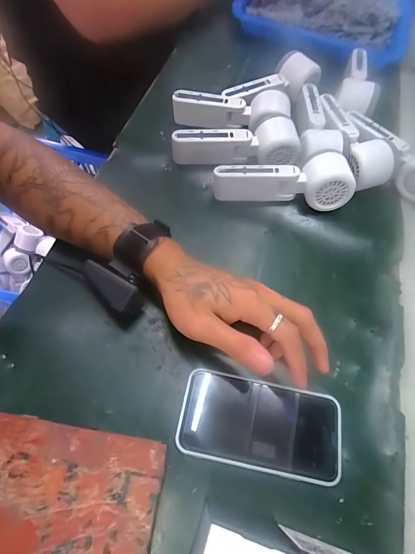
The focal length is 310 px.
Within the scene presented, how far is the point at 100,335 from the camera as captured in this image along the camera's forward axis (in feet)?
1.05

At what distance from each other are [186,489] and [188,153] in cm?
36.9

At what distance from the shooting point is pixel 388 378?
30.9 centimetres

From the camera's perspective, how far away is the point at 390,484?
26.9cm

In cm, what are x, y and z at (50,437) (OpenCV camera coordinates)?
(-12.2, 12.5, 24.0)

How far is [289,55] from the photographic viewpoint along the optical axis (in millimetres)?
450

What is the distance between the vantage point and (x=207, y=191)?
1.322 feet

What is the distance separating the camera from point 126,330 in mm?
324

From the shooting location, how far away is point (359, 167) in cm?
38.9

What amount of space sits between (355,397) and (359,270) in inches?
5.76

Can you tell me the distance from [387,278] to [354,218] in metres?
0.09

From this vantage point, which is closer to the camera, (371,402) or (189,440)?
(189,440)

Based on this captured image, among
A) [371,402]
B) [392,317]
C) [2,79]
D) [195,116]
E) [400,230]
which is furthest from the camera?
[2,79]

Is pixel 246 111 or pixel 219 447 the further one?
pixel 246 111

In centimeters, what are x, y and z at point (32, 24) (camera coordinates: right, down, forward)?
(-30.5, -44.0, 53.8)

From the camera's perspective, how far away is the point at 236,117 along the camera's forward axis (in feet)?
1.41

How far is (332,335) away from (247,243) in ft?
0.47

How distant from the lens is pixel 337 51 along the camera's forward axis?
20.97 inches

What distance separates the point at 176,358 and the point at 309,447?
14.5 cm

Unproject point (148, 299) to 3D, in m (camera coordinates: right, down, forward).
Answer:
(-0.064, 0.024, 0.330)

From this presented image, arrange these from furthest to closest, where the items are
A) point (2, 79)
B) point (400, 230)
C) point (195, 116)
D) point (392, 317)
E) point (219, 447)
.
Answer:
point (2, 79) → point (195, 116) → point (400, 230) → point (392, 317) → point (219, 447)

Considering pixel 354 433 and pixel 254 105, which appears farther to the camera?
pixel 254 105

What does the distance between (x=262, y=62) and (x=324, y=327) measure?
466mm
